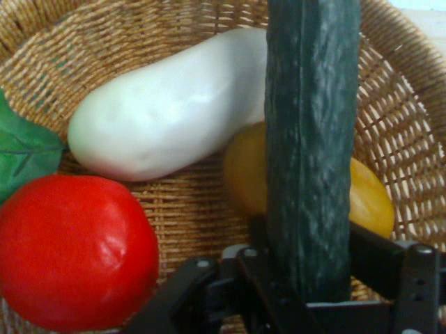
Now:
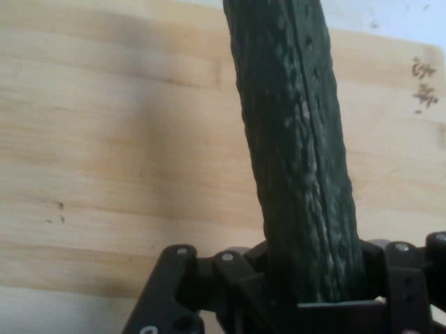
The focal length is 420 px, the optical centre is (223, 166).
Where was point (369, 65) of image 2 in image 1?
out of view
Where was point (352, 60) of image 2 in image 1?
out of view
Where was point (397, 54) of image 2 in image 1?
out of view
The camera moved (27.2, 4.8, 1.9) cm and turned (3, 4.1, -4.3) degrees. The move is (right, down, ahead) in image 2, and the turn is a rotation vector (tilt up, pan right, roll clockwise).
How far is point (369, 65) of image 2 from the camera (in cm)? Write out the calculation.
Same point in image 1: out of view, so can't triangulate
Estimated depth ≈ 29.0 cm
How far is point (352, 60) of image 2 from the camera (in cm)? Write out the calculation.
Same point in image 1: out of view, so can't triangulate
Estimated depth ≈ 28.9 cm
